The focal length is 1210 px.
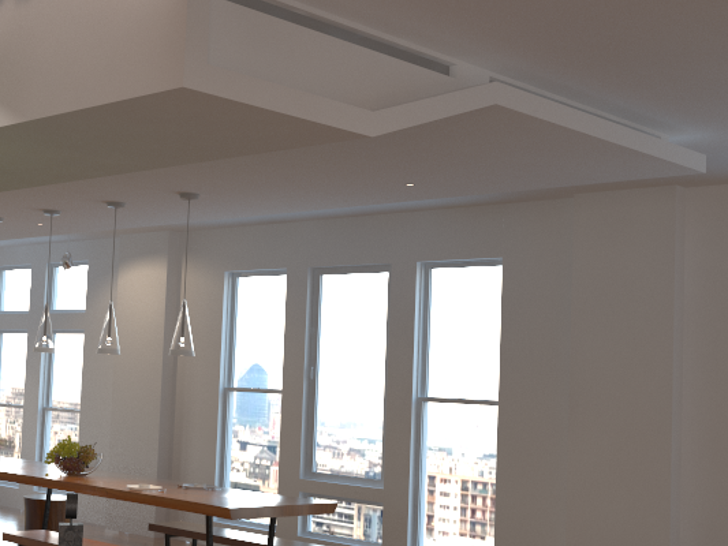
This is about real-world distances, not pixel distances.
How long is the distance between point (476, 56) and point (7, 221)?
17.1 ft

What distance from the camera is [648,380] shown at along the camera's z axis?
7601 millimetres

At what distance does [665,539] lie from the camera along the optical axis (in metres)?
7.43

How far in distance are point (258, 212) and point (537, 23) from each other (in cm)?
390

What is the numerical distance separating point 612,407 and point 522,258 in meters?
1.25

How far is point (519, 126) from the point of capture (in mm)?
5220

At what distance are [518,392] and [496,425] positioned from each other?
332 millimetres

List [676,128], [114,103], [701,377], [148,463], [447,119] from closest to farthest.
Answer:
[114,103] → [447,119] → [676,128] → [701,377] → [148,463]

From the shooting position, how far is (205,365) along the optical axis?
10.4m

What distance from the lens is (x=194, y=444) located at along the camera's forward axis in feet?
34.0

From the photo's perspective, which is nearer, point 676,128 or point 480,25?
point 480,25

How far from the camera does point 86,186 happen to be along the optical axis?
7146mm

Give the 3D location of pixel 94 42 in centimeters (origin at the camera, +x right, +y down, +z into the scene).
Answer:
(-88, -75, 389)

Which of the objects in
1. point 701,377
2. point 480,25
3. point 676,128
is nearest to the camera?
point 480,25

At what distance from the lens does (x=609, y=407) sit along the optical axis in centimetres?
775

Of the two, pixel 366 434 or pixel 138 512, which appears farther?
pixel 138 512

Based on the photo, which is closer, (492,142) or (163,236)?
(492,142)

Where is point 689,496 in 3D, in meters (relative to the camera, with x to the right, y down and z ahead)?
(1.93, 1.34, 7.50)

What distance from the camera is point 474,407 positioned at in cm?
864

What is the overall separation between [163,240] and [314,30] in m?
6.68

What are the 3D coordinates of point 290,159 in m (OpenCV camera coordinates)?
(-0.37, -0.57, 6.10)

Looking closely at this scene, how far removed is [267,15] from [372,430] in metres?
5.57

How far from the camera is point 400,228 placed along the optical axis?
9123 millimetres
